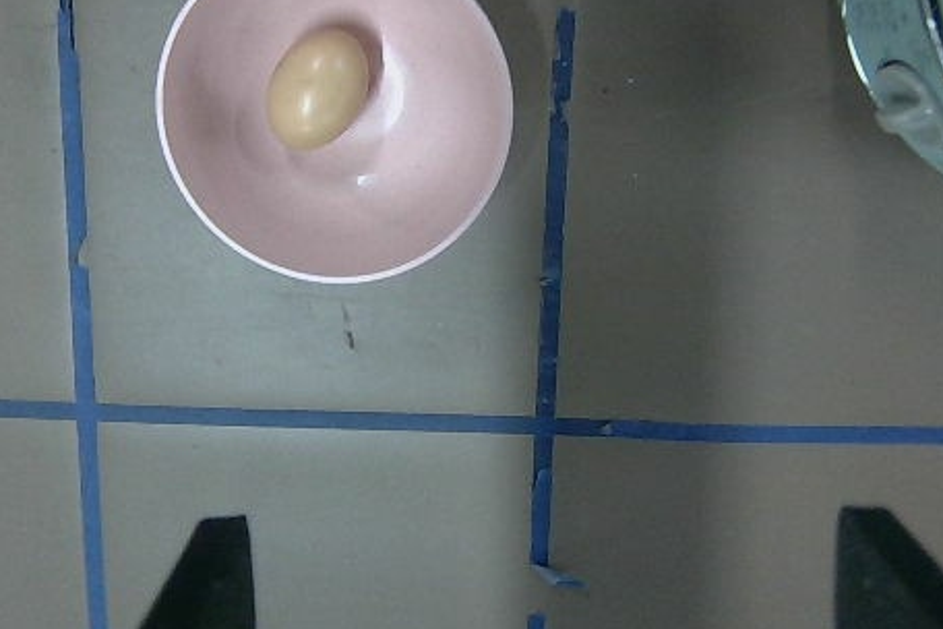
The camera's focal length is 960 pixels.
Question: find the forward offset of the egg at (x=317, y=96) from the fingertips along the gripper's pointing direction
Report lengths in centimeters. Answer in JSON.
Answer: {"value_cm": 28}

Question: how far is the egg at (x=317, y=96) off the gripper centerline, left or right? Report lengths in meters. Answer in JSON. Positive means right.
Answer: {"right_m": -0.08}

